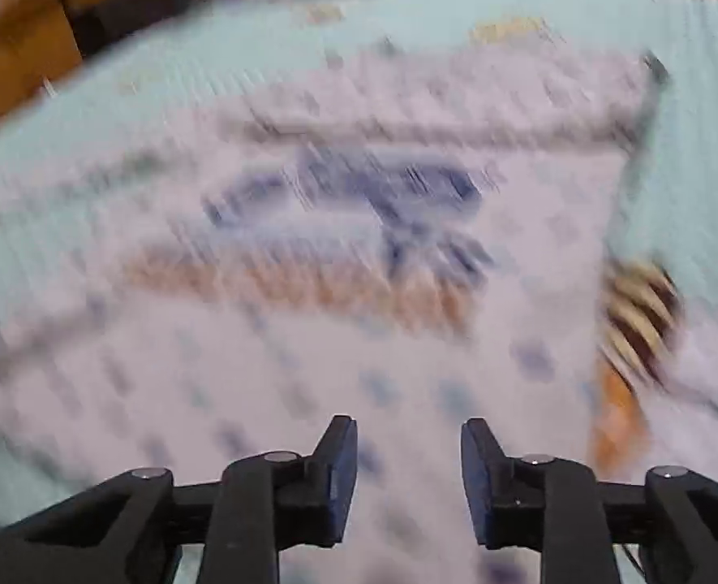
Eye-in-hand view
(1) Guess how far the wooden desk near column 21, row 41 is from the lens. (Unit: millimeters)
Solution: ~1489 mm
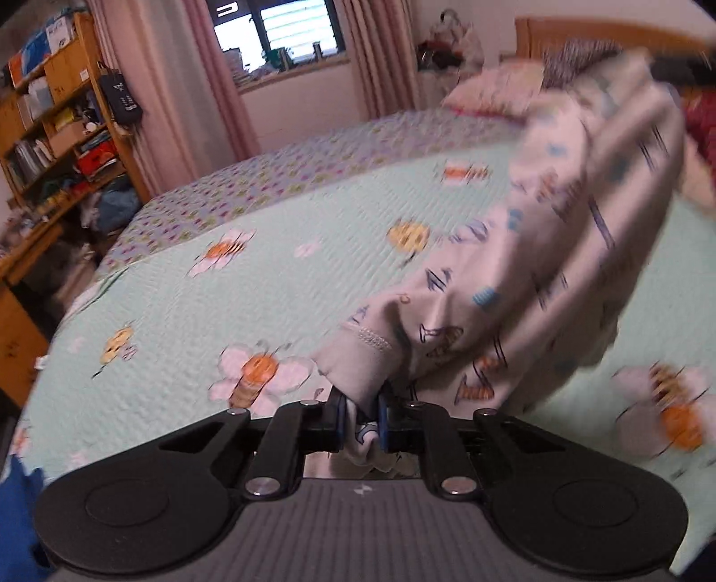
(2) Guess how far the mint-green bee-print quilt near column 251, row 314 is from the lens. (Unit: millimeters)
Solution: ~494 mm
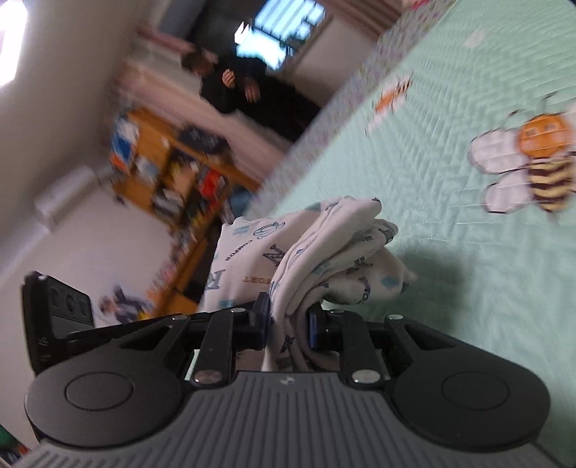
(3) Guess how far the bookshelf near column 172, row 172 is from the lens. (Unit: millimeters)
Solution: ~2473 mm
